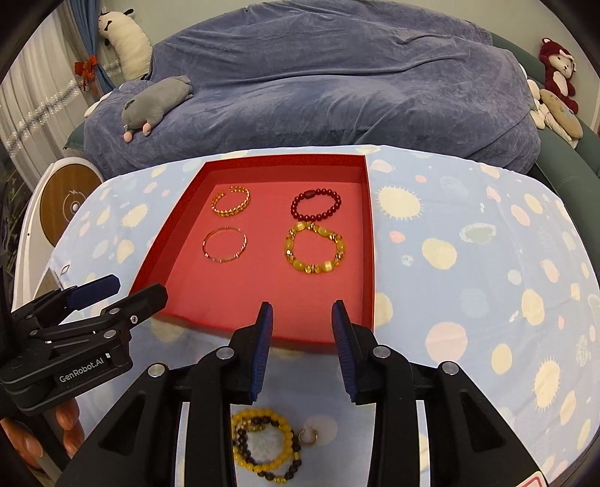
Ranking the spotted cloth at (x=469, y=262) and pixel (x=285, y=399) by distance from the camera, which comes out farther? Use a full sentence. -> Of the spotted cloth at (x=469, y=262) and pixel (x=285, y=399), the more distant from the viewpoint is the spotted cloth at (x=469, y=262).
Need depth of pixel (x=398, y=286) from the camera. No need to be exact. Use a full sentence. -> From the viewpoint of this photo, pixel (x=398, y=286) is 22 cm away.
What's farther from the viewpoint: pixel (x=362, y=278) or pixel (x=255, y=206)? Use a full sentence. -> In this photo, of pixel (x=362, y=278) and pixel (x=255, y=206), the more distant one is pixel (x=255, y=206).
